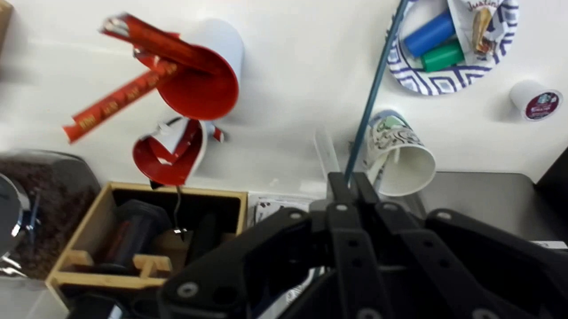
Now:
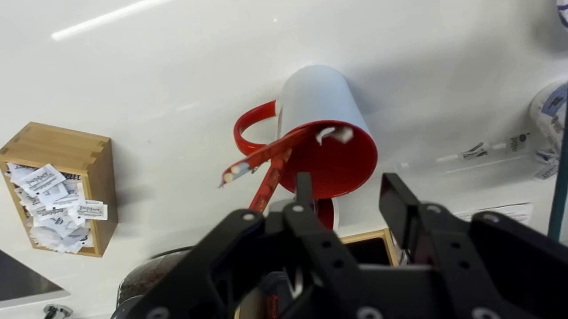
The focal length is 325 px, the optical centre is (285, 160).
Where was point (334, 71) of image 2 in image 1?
[235, 31]
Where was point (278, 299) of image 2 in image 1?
[129, 225]
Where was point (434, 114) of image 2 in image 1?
[300, 100]
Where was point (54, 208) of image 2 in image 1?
out of view
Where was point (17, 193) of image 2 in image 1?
out of view
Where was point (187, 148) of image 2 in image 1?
[88, 47]
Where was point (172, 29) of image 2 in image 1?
out of view
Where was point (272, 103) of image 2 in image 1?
[178, 34]
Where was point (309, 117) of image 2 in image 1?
[194, 40]
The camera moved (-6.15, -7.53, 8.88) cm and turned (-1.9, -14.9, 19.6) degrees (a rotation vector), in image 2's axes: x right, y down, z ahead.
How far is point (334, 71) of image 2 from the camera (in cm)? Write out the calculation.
In image 1: (235, 31)
Lens distortion: small
Without the rotation = (235, 31) rotated by (1.9, 14.9, -19.6) degrees = (276, 32)
Parallax in x = 276 − 334 = -58 px
Pixels from centre = 276 − 285 = -9 px
Depth = (focal length × move right − pixels from centre × move ahead) / parallax = (325 × (-6.15) − (-9) × 8.88) / (-58) = (-1998.75 − (-79.92)) / (-58) = -1918.83 / (-58) = 33.1 cm
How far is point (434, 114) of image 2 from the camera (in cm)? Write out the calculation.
In image 1: (300, 100)
Lens distortion: small
Without the rotation = (300, 100) rotated by (1.9, 14.9, -19.6) degrees = (362, 70)
Parallax in x = 362 − 434 = -72 px
Pixels from centre = 362 − 285 = 77 px
Depth = (focal length × move right − pixels from centre × move ahead) / parallax = (325 × (-6.15) − 77 × 8.88) / (-72) = (-1998.75 − 683.76) / (-72) = -2682.51 / (-72) = 37.3 cm
